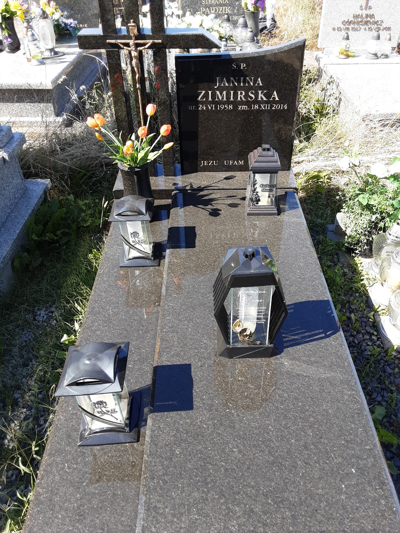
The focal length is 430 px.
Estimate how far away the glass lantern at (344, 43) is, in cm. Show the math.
Edge pixels: (346, 31), (343, 58)
True size ≈ 23.2 cm
Size in pixels = √((346 - 343)² + (58 - 31)²) = 27 px
Distance = focal length × true size / size in pixels = 430 × 23.2 / 27 = 369.5 cm
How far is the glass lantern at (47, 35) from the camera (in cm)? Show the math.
Edge pixels: (41, 8), (50, 56)
True size ≈ 42.6 cm
Size in pixels = √((50 - 41)² + (56 - 8)²) = 49 px
Distance = focal length × true size / size in pixels = 430 × 42.6 / 49 = 373.8 cm
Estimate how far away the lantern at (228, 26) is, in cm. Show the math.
Edge pixels: (224, 16), (232, 35)
True size ≈ 20.8 cm
Size in pixels = √((232 - 224)² + (35 - 16)²) = 21 px
Distance = focal length × true size / size in pixels = 430 × 20.8 / 21 = 425.9 cm
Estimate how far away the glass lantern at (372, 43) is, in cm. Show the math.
Edge pixels: (374, 31), (373, 59)
True size ≈ 23.6 cm
Size in pixels = √((374 - 373)² + (59 - 31)²) = 28 px
Distance = focal length × true size / size in pixels = 430 × 23.6 / 28 = 362.4 cm
